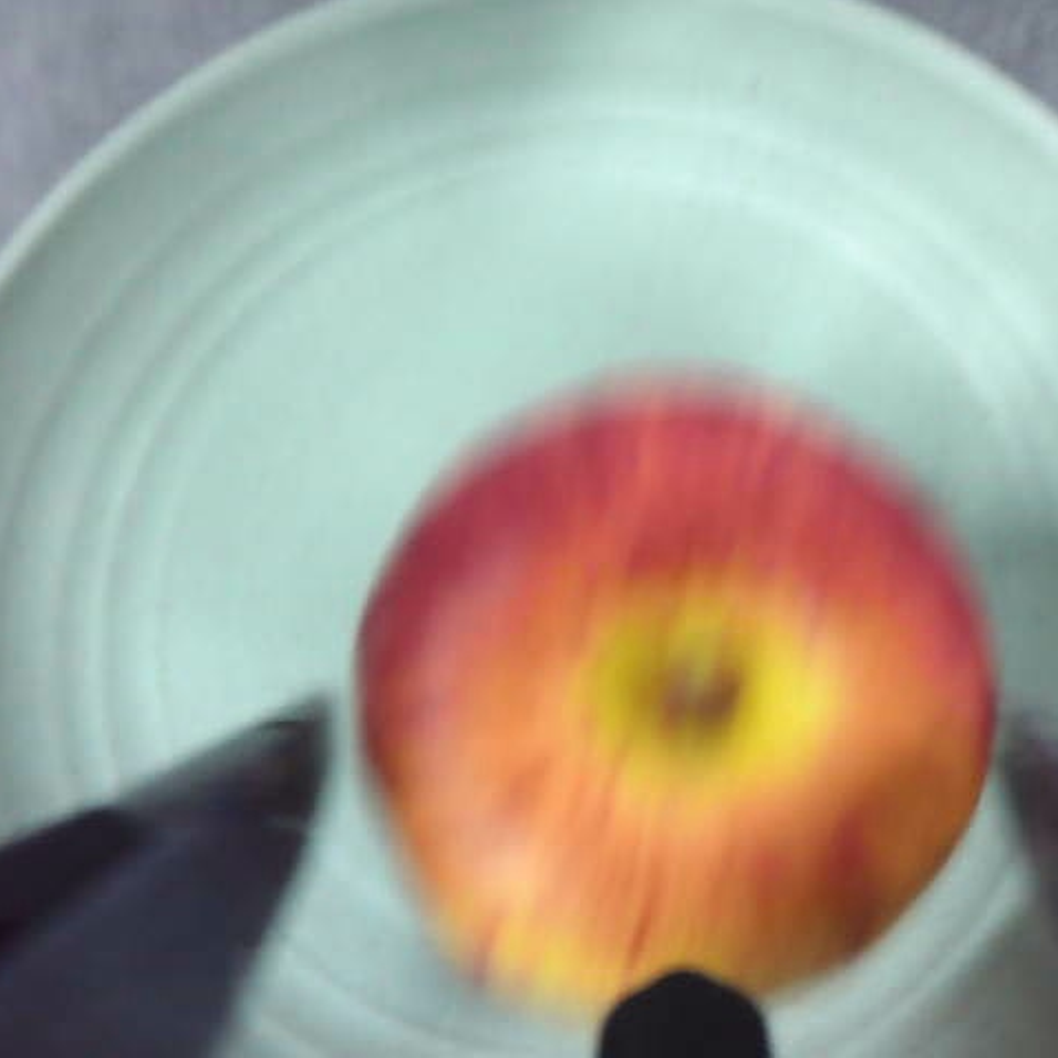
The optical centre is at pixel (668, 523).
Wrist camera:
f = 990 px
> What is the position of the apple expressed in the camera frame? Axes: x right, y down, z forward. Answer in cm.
[0.1, 1.7, 9.5]
